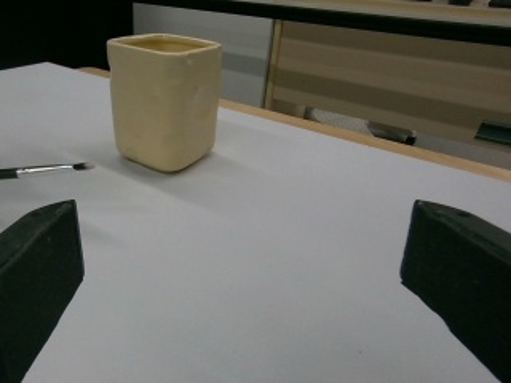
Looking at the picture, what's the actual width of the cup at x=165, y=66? 9.6 cm
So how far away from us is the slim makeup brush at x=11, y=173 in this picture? 24.2 cm
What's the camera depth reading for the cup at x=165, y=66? 26.8 cm
